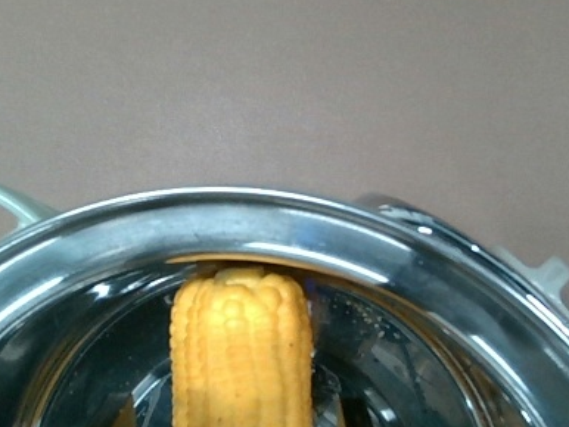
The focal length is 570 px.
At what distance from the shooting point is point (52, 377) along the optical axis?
0.20 metres

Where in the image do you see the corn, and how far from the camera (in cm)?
[242, 410], 16.7 cm

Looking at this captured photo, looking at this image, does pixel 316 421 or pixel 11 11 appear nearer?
pixel 316 421

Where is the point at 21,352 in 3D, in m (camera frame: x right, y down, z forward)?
(-0.085, 0.045, 0.181)

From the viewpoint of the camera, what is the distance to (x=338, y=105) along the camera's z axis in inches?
11.17

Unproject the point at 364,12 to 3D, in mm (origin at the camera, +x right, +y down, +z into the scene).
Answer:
(40, -100, 286)

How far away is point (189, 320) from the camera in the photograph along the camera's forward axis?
171 mm

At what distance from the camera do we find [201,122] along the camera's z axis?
0.29m

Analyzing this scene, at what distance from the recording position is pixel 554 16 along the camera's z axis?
0.915 ft

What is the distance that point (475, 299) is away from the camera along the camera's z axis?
0.474ft

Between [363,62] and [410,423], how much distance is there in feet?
0.56

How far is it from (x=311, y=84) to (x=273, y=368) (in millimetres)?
162

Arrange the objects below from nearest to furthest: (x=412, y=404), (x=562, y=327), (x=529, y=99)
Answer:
(x=562, y=327), (x=412, y=404), (x=529, y=99)

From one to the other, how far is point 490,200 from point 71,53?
22.4 centimetres

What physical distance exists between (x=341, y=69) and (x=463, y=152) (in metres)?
0.07

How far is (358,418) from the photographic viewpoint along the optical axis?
0.14 metres

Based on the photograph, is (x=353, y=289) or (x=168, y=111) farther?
(x=168, y=111)

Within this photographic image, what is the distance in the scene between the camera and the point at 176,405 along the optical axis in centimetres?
17.3
